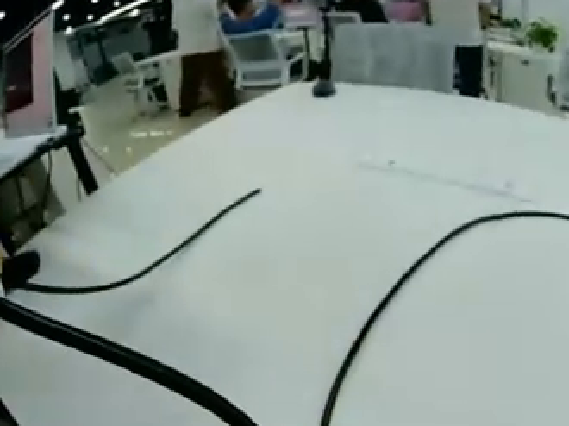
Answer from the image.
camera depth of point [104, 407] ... 25.6 centimeters.
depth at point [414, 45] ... 112.7 centimeters.
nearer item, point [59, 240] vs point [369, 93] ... Point [59, 240].
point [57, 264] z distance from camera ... 45.8 centimeters.
